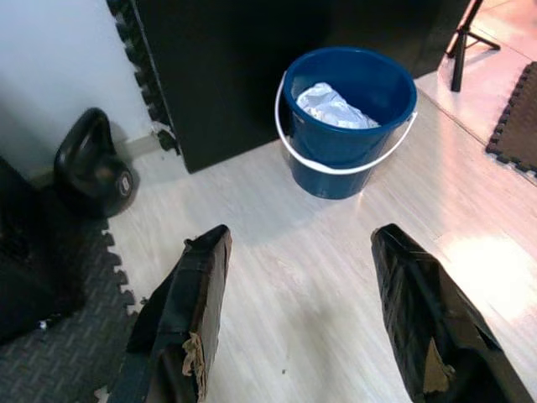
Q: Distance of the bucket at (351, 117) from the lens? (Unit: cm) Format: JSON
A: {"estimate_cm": 86}
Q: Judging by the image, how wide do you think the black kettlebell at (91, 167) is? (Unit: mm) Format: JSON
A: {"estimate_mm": 154}
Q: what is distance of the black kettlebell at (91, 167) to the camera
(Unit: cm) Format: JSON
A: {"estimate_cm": 77}
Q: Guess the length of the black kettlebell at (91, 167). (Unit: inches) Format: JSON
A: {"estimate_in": 9}
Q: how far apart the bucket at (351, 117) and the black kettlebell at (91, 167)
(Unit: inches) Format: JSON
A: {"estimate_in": 25}
